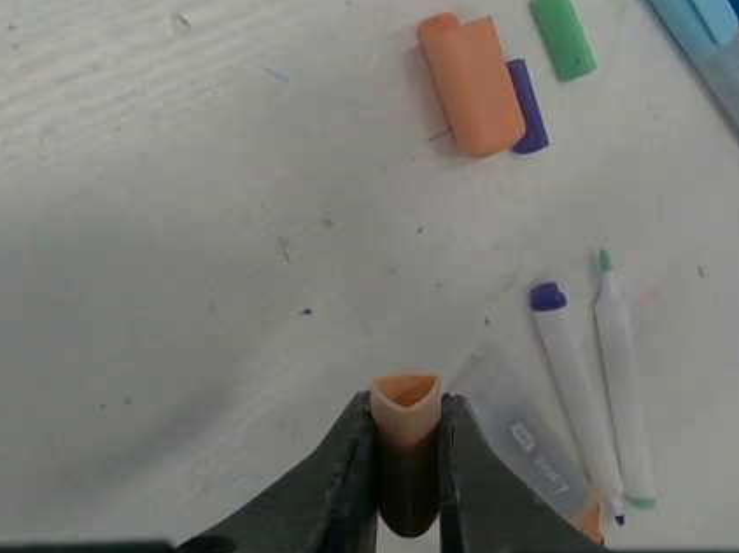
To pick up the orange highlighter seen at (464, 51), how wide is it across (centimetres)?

2.2

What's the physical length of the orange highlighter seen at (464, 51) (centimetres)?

4.7

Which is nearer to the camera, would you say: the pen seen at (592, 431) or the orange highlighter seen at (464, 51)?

orange highlighter

